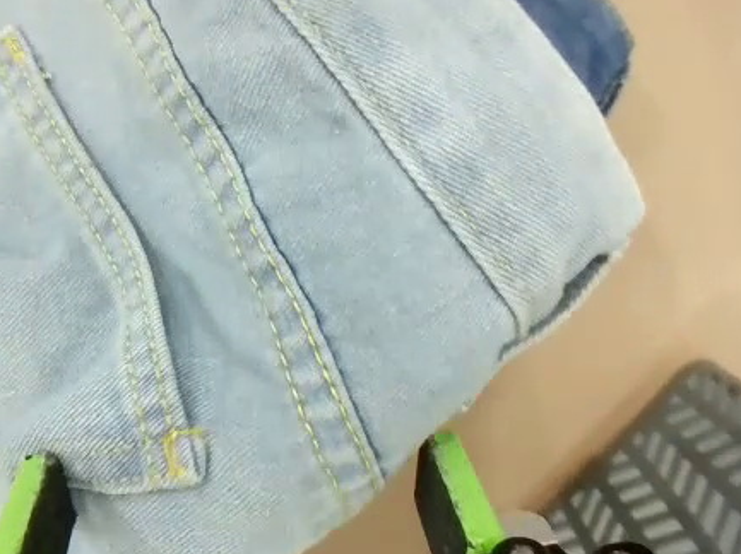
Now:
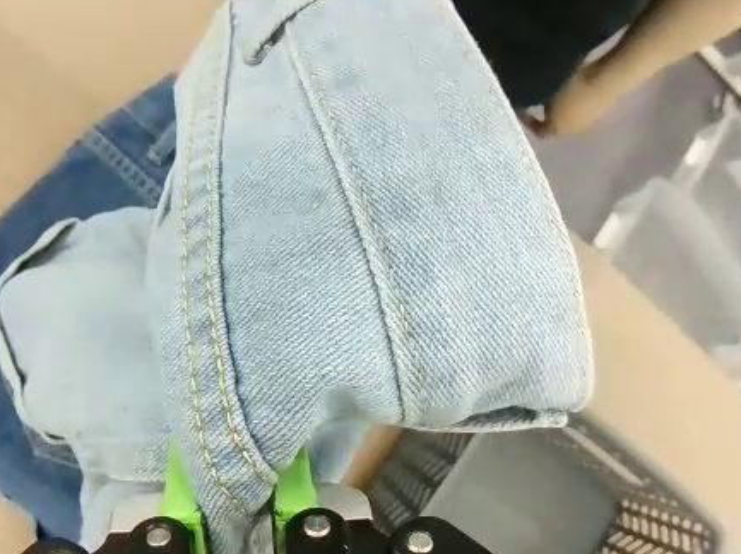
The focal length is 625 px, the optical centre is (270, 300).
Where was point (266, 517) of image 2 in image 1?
moved
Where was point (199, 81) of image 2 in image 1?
moved
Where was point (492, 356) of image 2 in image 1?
moved
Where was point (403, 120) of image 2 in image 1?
moved
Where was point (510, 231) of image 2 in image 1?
moved
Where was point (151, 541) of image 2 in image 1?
on the gripper
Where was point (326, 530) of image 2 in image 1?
on the gripper
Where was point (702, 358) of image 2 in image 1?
out of view
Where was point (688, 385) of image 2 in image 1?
out of view
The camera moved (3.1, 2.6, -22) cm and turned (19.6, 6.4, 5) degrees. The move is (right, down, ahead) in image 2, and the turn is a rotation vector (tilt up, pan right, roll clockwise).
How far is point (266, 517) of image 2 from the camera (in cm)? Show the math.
Same point in image 1: it moved, so can't triangulate
Depth by eye ≈ 12.2 cm
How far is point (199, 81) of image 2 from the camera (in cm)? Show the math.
Same point in image 1: it moved, so can't triangulate
Depth by eye ≈ 13.4 cm
